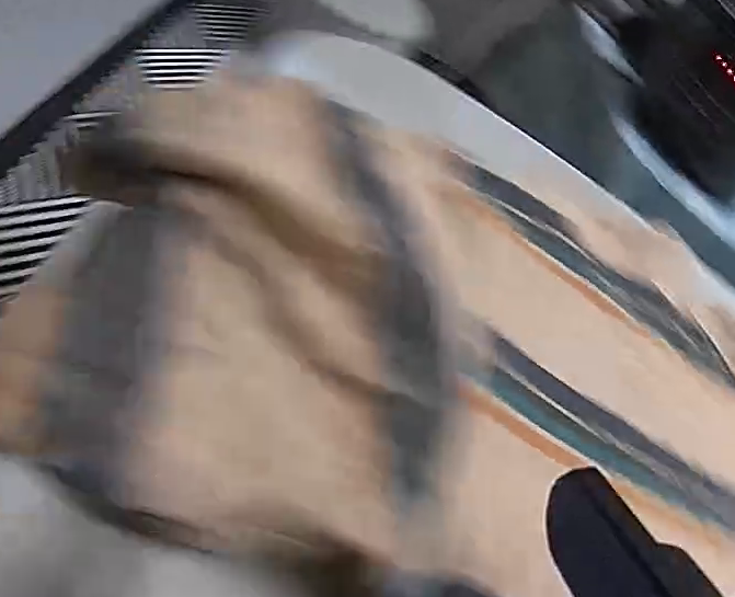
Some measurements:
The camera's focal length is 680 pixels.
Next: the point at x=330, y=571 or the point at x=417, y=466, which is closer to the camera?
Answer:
the point at x=330, y=571
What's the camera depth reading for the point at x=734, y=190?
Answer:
37.1 inches
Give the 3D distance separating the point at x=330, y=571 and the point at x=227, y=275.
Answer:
4.4 inches
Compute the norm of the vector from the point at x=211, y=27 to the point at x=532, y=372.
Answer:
49.3 inches
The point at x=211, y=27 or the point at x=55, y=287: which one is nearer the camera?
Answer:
the point at x=55, y=287
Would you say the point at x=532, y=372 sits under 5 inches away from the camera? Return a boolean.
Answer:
false
